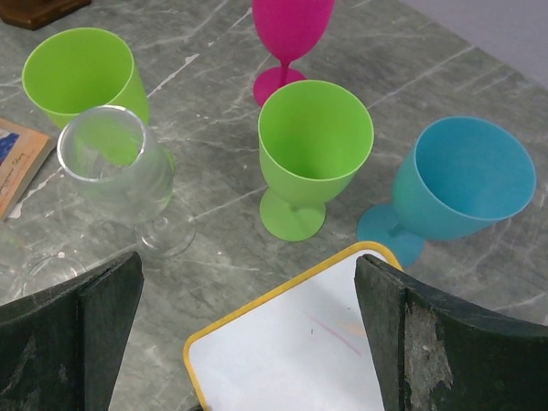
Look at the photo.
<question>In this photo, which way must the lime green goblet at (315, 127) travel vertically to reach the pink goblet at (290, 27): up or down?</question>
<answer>up</answer>
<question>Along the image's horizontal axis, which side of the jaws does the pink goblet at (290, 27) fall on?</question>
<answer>right</answer>
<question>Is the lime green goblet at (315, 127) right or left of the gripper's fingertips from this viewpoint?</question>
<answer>right</answer>
